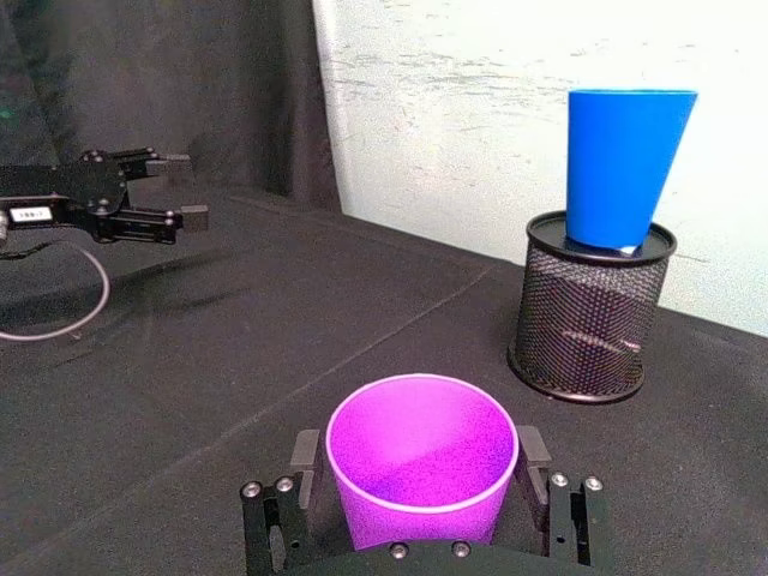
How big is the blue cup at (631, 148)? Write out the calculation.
True size ≈ 8.3 cm
Edges: (629, 246), (633, 90)
Size in pixels = √((633 - 629)² + (246 - 90)²) = 156 px
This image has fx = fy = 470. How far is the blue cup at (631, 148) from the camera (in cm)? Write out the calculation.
Depth = focal length · true size / size in pixels = 470 · 8.3 / 156 = 25.0 cm
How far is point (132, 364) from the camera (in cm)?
33.5
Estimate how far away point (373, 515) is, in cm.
12.8
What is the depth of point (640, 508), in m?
0.22
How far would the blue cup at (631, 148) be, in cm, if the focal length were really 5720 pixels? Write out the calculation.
Depth = focal length · true size / size in pixels = 5720 · 8.3 / 156 = 304.3 cm
